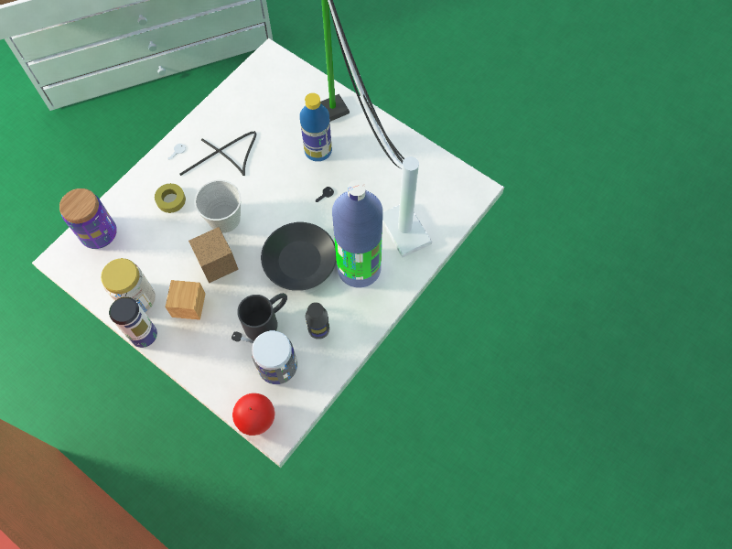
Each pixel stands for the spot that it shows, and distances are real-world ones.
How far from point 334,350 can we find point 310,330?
6.3 centimetres

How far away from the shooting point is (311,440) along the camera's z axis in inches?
82.94

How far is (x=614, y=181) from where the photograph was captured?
2444mm

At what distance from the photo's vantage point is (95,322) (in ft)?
7.391

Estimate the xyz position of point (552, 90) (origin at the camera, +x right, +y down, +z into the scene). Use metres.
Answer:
(0.639, -0.633, 2.593)

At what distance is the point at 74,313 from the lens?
2.265 metres

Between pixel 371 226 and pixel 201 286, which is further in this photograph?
pixel 201 286

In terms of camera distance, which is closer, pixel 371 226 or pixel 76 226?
pixel 371 226

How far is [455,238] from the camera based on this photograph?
1540 millimetres

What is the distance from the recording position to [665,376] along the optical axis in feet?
7.144

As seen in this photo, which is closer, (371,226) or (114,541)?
(371,226)

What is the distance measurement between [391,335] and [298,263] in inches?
30.51

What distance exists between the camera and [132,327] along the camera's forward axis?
4.420ft

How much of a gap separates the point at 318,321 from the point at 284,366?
4.12 inches

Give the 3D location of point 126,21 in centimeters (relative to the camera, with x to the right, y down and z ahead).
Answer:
(-74.1, -78.3, 233.9)

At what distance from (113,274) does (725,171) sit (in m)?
1.983

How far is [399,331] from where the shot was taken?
2237 mm

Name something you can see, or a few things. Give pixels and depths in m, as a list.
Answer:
- jar (274, 357): 1.332 m
